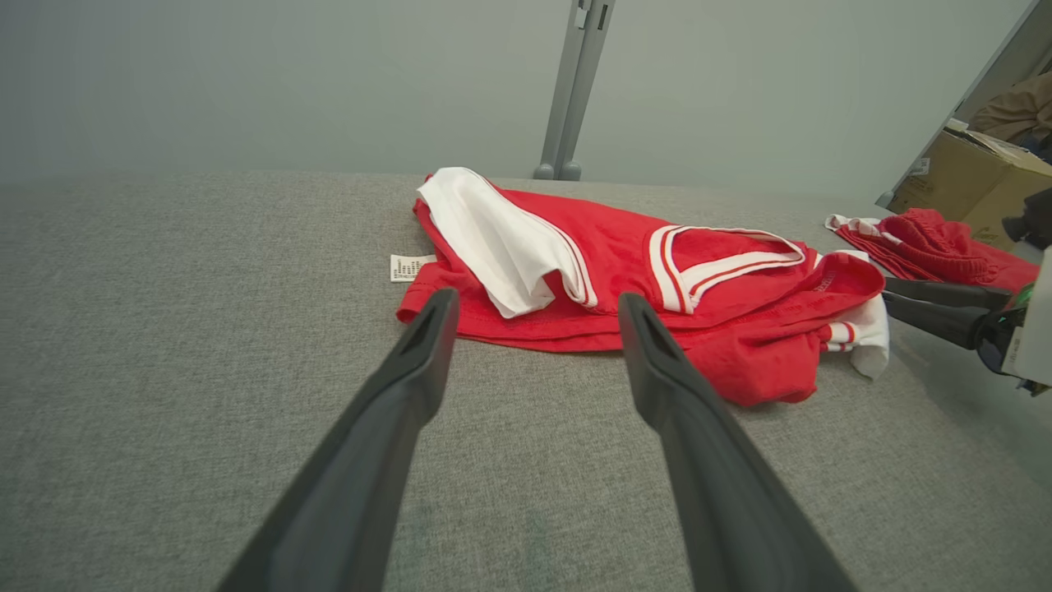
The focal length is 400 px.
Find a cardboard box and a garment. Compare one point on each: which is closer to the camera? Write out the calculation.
Cardboard box: pixel (973, 178), depth ≈ 86.1 cm
Garment: pixel (542, 256), depth ≈ 21.1 cm
Depths: 21.1 < 86.1
Closer to the camera: garment
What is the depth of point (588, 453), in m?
0.17
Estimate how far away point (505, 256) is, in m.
0.22
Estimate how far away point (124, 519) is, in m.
0.13
